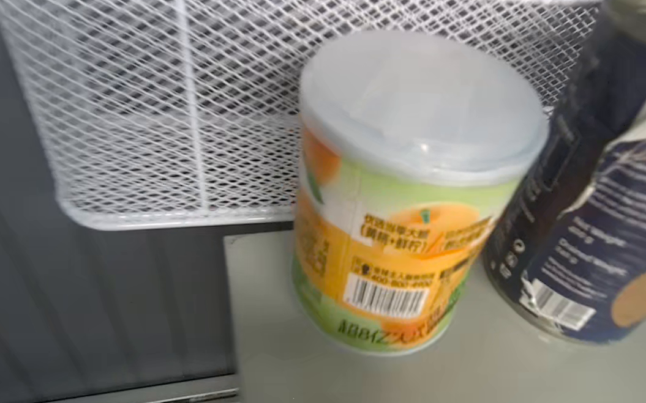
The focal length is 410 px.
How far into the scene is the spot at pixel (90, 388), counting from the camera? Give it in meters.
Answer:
0.487 meters
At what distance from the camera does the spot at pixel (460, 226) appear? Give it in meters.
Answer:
0.118 meters
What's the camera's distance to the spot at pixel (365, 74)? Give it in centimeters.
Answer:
12.8 centimeters
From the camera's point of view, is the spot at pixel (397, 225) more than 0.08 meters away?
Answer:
yes
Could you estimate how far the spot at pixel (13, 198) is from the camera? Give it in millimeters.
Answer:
319 millimeters
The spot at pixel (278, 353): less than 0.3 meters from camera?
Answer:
yes
